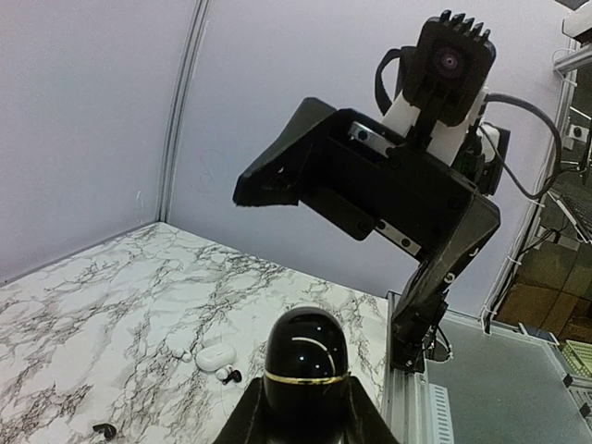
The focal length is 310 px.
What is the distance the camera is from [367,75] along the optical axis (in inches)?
27.29

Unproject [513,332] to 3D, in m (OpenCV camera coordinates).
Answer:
(0.607, 0.298, 0.718)

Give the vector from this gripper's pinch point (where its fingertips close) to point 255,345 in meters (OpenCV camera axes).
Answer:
(-0.079, 0.146, 0.409)

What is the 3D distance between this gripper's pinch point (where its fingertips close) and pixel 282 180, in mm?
117

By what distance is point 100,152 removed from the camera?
625mm

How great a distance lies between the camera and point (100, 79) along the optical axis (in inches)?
21.49

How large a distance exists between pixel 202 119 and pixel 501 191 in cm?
83.9

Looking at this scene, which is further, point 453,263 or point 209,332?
point 209,332

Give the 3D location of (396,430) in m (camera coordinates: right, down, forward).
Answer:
(0.139, 0.297, 0.379)

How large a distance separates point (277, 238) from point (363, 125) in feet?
2.284

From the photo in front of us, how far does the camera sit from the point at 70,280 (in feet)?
1.647

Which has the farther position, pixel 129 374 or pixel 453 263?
pixel 129 374

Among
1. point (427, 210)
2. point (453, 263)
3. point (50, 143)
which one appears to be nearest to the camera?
point (453, 263)

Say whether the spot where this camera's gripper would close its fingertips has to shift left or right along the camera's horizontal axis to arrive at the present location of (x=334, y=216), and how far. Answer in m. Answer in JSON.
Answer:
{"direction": "right", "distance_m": 0.020}

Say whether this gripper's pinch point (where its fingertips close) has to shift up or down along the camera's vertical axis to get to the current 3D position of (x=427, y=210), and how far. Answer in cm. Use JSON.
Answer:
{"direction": "up", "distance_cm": 6.4}

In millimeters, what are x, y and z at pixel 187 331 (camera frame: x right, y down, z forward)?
(-195, 176, 489)

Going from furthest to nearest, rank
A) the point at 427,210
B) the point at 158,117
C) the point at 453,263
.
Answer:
the point at 158,117 → the point at 427,210 → the point at 453,263

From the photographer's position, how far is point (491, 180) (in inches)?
17.61

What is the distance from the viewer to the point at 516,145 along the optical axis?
2.073 ft

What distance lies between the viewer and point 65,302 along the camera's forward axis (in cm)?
44.3

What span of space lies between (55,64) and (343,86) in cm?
65.7

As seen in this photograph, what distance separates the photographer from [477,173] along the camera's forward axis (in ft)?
0.870

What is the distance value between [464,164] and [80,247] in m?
0.802

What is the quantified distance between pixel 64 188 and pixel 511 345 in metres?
1.152

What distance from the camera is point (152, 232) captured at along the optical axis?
0.808m

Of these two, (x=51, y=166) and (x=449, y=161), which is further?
(x=51, y=166)

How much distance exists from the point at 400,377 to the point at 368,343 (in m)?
0.099
